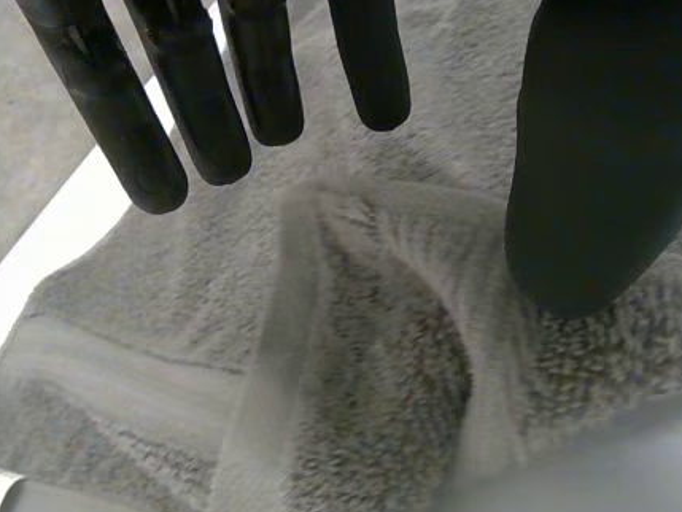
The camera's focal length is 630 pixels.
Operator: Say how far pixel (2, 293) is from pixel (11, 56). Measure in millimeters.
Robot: approx 235 millimeters
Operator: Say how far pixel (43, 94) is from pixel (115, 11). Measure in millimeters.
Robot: approx 120 millimeters
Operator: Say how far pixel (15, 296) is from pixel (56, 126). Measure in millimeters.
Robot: approx 191 millimeters
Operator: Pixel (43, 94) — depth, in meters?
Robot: Estimated at 0.638 meters.
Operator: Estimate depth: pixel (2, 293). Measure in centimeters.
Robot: Estimated at 58.4 centimeters.
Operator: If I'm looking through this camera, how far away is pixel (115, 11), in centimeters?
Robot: Around 66.9 centimeters.
